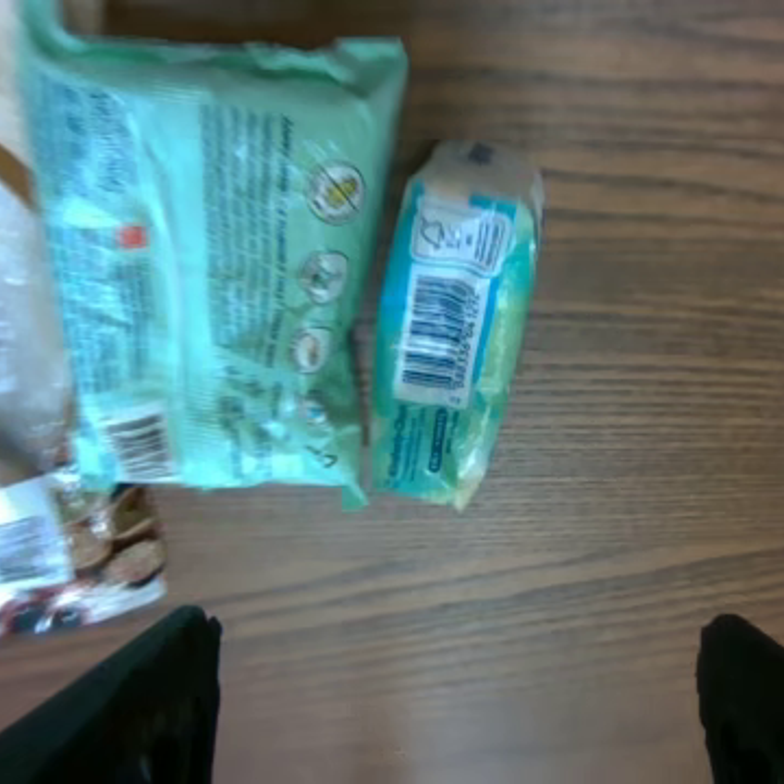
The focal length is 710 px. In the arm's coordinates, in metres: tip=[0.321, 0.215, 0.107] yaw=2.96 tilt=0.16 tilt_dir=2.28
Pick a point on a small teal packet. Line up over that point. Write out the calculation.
Small teal packet: pixel (447, 327)
Spot straight below the gripper: (438, 397)
Offset right in the image ~ 0.002 m
Offset up in the image ~ 0.017 m
Image right, in the arm's axes = (cos(yaw), sin(yaw)) = (cos(2.96), sin(2.96)) = (-0.984, 0.181)
Image up, in the arm's axes = (-sin(yaw), cos(yaw)) = (-0.181, -0.984)
Move = offset right * image right + offset up * image up = 0.002 * (-0.984, 0.181) + 0.017 * (-0.181, -0.984) = (-0.005, -0.016) m
Target = tip + move = (0.321, 0.215) + (-0.005, -0.016) = (0.316, 0.199) m
Distance to move = sqrt((-0.005)**2 + (-0.016)**2) = 0.017 m
Lined up already (within 0.02 m)? 0.017 < 0.02, so yes
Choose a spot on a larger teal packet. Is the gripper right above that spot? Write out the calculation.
Larger teal packet: pixel (210, 260)
Spot straight below the gripper: (438, 397)
Offset right in the image ~ -0.048 m
Offset up in the image ~ 0.025 m
Image right, in the arm's axes = (cos(yaw), sin(yaw)) = (cos(2.96), sin(2.96)) = (-0.984, 0.181)
Image up, in the arm's axes = (-sin(yaw), cos(yaw)) = (-0.181, -0.984)
Move = offset right * image right + offset up * image up = -0.048 * (-0.984, 0.181) + 0.025 * (-0.181, -0.984) = (0.043, -0.033) m
Target = tip + move = (0.321, 0.215) + (0.043, -0.033) = (0.364, 0.182) m
Distance to move = sqrt(0.043**2 + (-0.033)**2) = 0.054 m
Lined up (within 0.02 m)? 0.054 >= 0.02, so no
